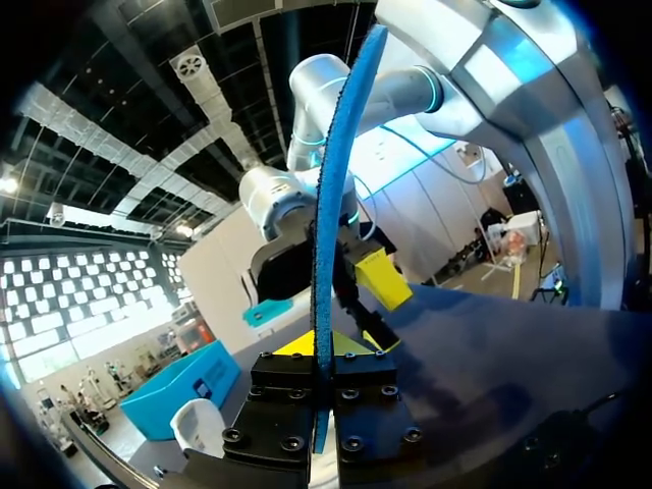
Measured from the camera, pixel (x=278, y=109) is 4.44 meters away.
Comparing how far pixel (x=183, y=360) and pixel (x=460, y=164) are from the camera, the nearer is pixel (x=183, y=360).
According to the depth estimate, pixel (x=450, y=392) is 0.18 meters from the camera.
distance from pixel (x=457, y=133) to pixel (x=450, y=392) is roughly 0.52 meters
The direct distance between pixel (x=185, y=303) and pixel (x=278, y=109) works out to 4.91 meters.
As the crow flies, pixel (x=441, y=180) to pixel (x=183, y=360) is 2.77 meters.
